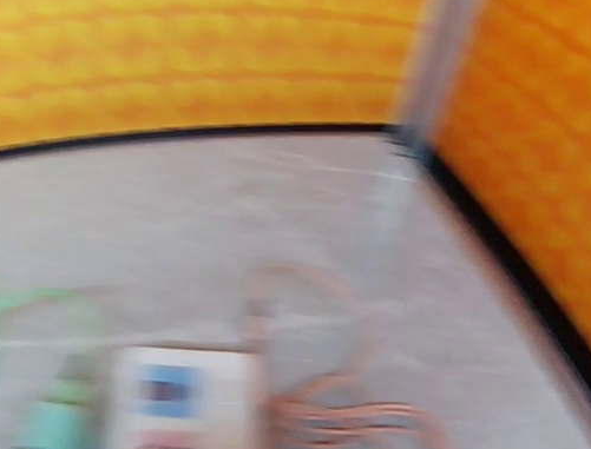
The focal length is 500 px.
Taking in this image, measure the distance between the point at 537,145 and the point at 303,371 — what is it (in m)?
0.323

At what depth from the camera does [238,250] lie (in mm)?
404

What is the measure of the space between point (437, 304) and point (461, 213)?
0.169 meters

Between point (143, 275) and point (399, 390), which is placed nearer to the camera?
point (399, 390)

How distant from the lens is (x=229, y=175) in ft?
1.579

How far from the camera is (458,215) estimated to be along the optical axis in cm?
52.3

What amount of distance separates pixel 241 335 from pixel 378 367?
0.098 metres

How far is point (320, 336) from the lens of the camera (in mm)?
348

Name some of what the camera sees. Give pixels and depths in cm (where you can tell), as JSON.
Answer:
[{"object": "teal plug", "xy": [53, 443], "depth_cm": 21.4}, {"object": "orange cable coil", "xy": [348, 437]}]

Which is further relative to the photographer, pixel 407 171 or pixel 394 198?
pixel 407 171

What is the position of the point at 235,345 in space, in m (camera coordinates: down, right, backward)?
(0.082, -0.041, -0.330)

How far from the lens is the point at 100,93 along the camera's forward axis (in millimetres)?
487

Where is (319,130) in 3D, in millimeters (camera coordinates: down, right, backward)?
(-115, 28, -602)

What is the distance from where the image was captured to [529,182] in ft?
1.529

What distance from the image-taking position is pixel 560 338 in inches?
15.77

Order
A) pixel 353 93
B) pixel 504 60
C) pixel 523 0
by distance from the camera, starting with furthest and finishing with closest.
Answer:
pixel 353 93 > pixel 504 60 > pixel 523 0

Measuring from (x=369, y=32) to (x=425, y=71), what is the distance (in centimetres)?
8.8

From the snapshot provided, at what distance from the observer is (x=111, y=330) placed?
0.323 metres
